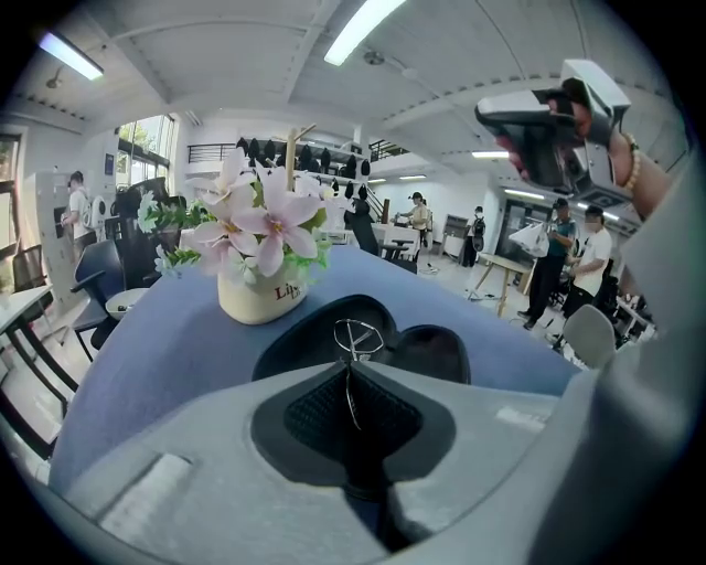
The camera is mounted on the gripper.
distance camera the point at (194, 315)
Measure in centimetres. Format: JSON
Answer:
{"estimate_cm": 19.6}
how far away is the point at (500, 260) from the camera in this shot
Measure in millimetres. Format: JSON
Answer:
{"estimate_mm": 1463}
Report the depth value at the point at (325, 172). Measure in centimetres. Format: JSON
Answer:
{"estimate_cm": 229.7}
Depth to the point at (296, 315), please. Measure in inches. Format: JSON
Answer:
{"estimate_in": 9.2}
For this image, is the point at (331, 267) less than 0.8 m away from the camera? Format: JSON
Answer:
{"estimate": true}
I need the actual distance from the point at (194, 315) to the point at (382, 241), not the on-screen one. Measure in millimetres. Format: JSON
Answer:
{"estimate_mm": 2990}
